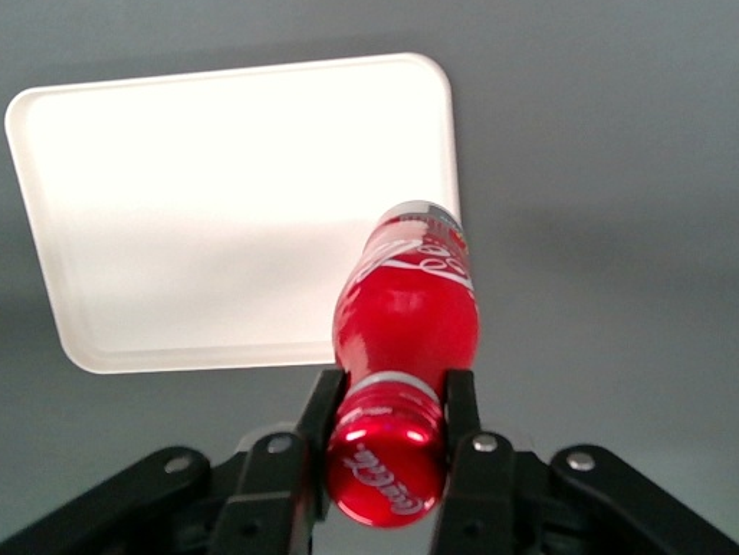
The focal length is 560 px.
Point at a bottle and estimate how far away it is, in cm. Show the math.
Position in the image: (403, 312)
Edges: (337, 363), (471, 367)
Size in pixels = √((471 - 337)² + (367 - 363)²) = 134 px
True size ≈ 4.0 cm
Depth = focal length × true size / size in pixels = 560 × 4.0 / 134 = 16.7 cm
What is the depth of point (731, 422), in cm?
52.0
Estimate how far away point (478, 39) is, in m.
0.450
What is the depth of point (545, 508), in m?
0.097
